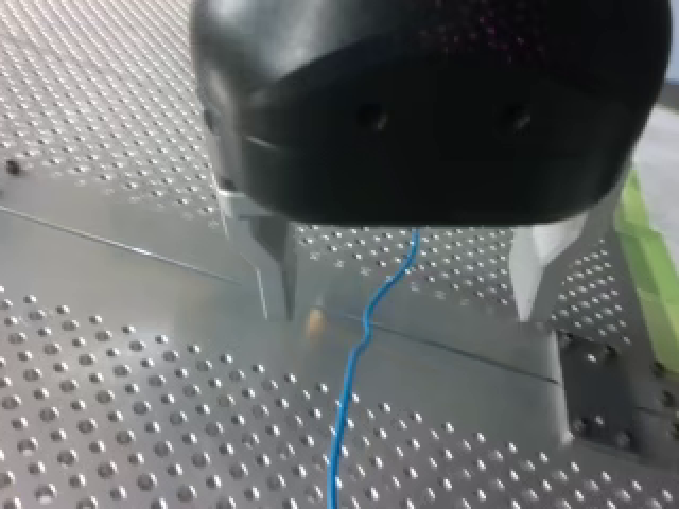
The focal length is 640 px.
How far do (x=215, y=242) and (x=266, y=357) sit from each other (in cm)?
11.3

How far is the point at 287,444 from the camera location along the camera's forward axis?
351 millimetres

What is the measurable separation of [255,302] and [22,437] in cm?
16.2

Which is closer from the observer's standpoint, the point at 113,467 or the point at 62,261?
the point at 113,467

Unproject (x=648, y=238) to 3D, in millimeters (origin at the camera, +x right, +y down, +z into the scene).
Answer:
(309, -16, 640)

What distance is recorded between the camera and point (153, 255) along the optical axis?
1.460 feet

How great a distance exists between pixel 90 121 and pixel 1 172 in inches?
4.06

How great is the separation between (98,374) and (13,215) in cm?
15.3

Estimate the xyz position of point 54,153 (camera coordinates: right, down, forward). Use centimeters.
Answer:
(-22.0, -7.8, 51.0)

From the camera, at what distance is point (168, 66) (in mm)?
676

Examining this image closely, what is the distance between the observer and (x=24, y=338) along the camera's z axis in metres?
0.367

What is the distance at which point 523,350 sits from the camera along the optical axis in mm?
460

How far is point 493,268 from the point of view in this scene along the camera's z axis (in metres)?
0.532

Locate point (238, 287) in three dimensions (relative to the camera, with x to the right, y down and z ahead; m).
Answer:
(-0.069, 0.022, 0.441)

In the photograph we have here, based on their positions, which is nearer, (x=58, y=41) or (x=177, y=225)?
(x=177, y=225)

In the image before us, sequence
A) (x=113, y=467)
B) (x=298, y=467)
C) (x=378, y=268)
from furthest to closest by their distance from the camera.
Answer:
(x=378, y=268) > (x=298, y=467) > (x=113, y=467)

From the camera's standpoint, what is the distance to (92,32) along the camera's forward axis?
693mm

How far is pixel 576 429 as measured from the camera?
40.4 centimetres

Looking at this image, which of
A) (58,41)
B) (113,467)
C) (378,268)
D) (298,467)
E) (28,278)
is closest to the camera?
(113,467)

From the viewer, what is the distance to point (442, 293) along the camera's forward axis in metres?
0.489

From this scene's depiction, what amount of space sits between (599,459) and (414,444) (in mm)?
121

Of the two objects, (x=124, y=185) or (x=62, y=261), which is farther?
(x=124, y=185)

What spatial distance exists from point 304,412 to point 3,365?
0.164 m
